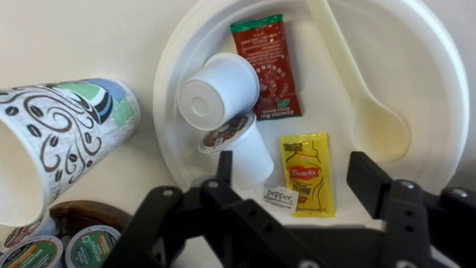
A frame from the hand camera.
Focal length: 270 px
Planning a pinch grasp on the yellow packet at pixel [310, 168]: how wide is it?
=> 0.038 metres
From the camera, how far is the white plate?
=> 0.167 metres
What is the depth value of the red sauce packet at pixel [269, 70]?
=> 0.201 metres
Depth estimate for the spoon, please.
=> 0.201 metres
